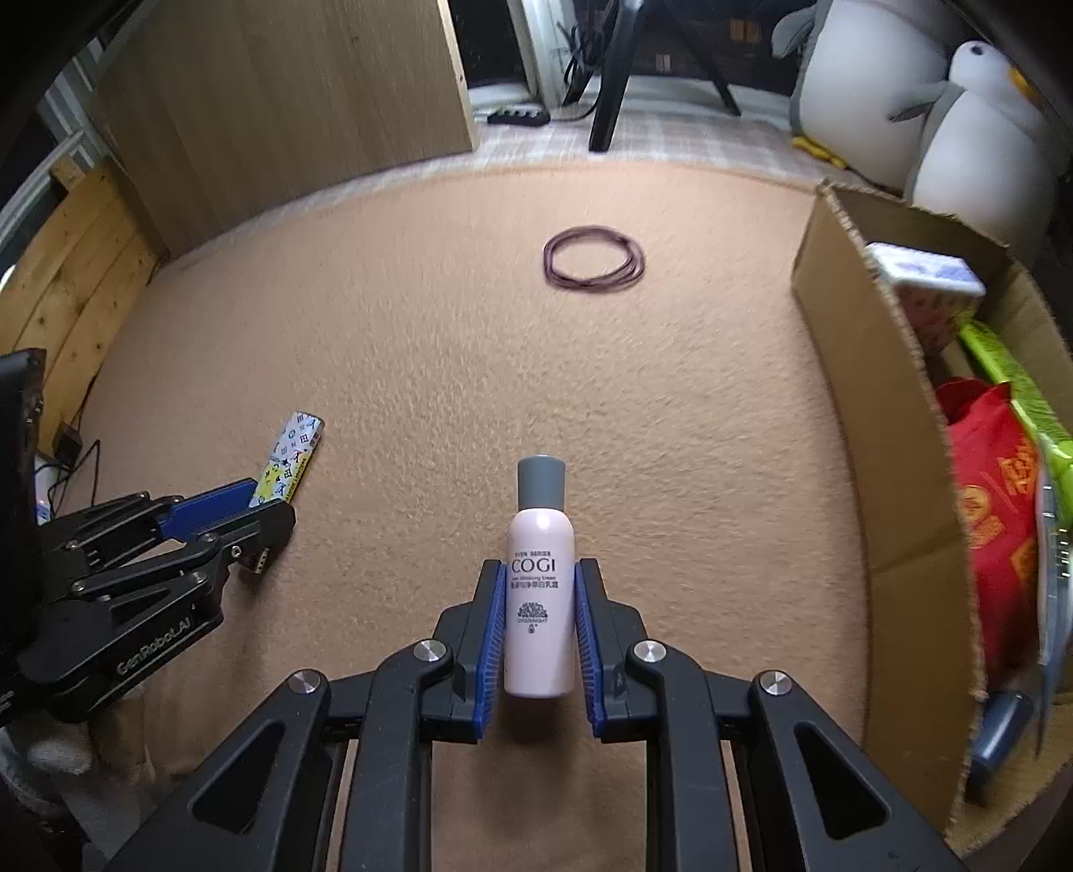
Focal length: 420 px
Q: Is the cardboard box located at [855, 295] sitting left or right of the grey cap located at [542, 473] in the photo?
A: right
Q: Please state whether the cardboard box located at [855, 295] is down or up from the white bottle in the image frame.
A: up
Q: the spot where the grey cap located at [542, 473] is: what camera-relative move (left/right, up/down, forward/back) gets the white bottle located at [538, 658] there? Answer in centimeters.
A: 0.1 cm to the right; 4.9 cm up; 2.0 cm forward
